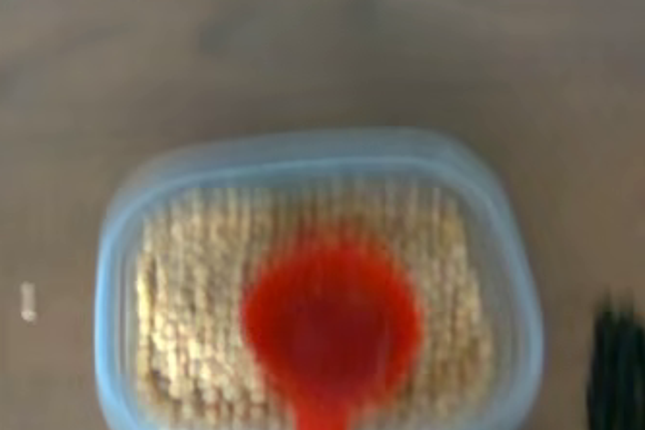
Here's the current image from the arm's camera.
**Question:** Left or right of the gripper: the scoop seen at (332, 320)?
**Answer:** right

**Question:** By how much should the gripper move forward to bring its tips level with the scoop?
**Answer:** 0.115 m

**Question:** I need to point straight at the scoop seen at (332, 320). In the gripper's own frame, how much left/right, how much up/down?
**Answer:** 0.028 m right; 0.079 m down

